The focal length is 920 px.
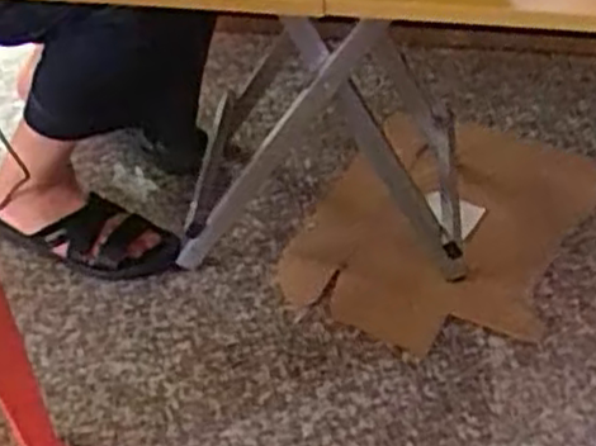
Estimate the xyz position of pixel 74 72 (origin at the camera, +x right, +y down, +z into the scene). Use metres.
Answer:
(-0.262, -0.176, 1.057)

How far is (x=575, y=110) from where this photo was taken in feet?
4.633

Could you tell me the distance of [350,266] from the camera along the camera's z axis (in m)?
1.172

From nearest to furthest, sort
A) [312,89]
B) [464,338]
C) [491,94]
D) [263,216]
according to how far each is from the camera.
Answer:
[312,89] < [464,338] < [263,216] < [491,94]

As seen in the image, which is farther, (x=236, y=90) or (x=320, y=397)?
(x=236, y=90)

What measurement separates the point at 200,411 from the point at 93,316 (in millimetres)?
203

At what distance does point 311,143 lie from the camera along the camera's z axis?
1286 millimetres

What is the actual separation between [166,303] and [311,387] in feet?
0.686

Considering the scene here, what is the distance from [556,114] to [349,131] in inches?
12.80

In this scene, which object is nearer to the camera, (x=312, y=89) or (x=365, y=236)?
(x=312, y=89)

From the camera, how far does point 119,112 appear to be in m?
1.102

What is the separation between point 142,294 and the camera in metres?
1.139

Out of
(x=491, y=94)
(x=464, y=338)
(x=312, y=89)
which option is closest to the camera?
(x=312, y=89)

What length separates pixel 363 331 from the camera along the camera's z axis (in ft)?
3.633

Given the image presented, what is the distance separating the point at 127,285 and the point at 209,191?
165mm

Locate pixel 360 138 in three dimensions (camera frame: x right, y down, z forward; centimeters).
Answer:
(9.1, -12.3, 133.5)

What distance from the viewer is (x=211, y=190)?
47.75 inches

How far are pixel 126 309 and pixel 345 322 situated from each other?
270 millimetres

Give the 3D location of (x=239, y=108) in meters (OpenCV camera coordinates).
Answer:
(-0.084, -0.163, 1.293)

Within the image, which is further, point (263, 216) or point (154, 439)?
point (263, 216)

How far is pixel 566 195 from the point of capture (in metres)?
1.266

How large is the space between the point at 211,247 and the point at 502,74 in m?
0.627

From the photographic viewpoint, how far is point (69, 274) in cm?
115.8
